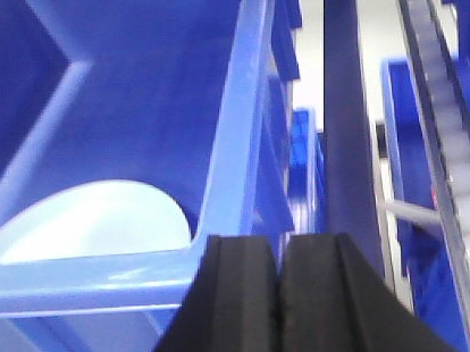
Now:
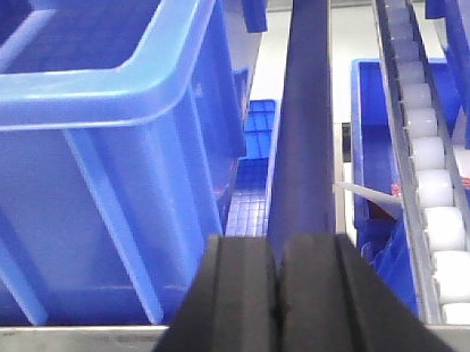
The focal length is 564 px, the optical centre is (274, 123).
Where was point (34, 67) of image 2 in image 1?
[81, 133]
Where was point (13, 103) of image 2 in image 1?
[94, 292]
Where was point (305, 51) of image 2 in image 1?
[341, 104]
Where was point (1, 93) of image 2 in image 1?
[83, 281]
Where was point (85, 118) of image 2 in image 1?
[161, 301]
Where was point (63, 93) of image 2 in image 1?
[139, 282]
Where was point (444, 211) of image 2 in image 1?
out of view
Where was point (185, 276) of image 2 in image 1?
out of view
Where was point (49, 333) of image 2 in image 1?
out of view
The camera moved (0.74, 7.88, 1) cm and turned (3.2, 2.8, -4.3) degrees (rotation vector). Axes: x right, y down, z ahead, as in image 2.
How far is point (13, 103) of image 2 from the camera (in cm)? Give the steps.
In image 1: (94, 292)
Lens distortion: small
Without the rotation = (94, 292) rotated by (-3.2, -2.8, 4.3) degrees = (46, 315)
Parallax in y = 315 - 103 = 212 px
Pixels from centre = 315 - 123 = 192 px
Depth = (focal length * move down - pixels from centre * move ahead) / parallax = (564 * 7.88 - 192 * 1) / 212 = (4444.32 - 192) / 212 = 4252.32 / 212 = 20.1 cm
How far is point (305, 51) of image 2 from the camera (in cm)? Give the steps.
In image 1: (341, 104)
Lens distortion: small
Without the rotation = (341, 104) rotated by (-3.2, -2.8, 4.3) degrees = (313, 140)
Parallax in y = 140 - 51 = 89 px
Pixels from centre = 140 - 123 = 17 px
Depth = (focal length * move down - pixels from centre * move ahead) / parallax = (564 * 7.88 - 17 * 1) / 89 = (4444.32 - 17) / 89 = 4427.32 / 89 = 49.7 cm
